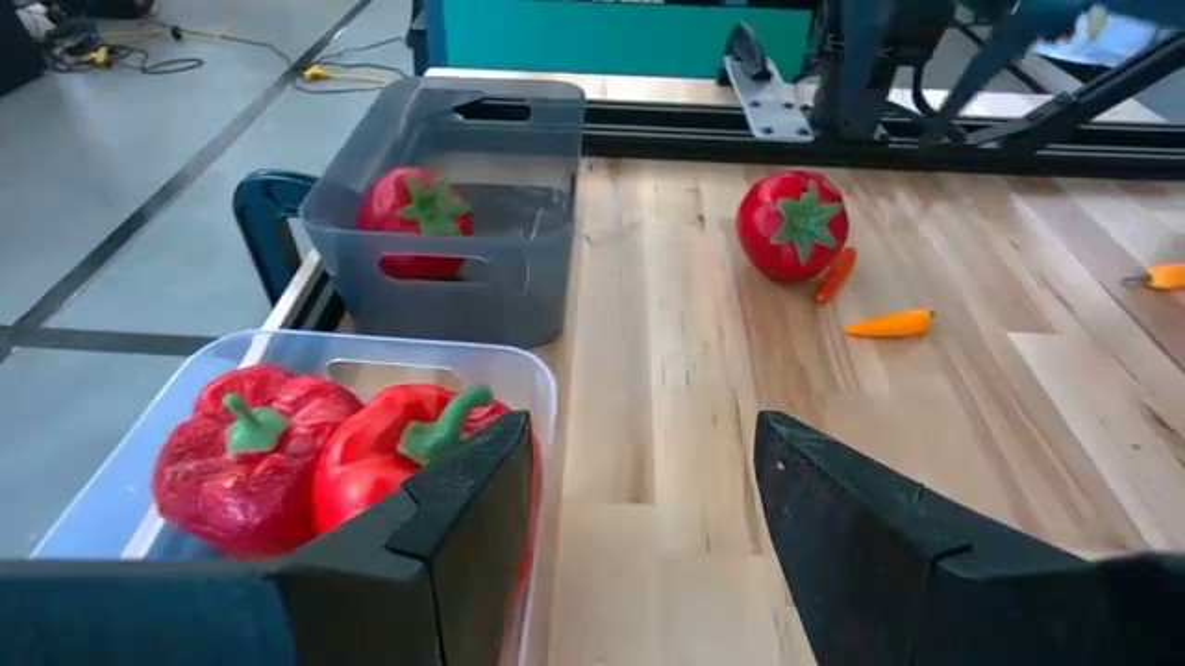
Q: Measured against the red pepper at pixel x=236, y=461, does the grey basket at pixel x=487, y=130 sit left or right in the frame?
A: right
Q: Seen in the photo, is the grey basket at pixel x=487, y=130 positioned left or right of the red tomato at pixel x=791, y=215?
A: left
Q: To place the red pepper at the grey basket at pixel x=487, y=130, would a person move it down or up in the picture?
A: up
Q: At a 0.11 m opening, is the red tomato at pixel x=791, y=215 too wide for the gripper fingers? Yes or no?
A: no
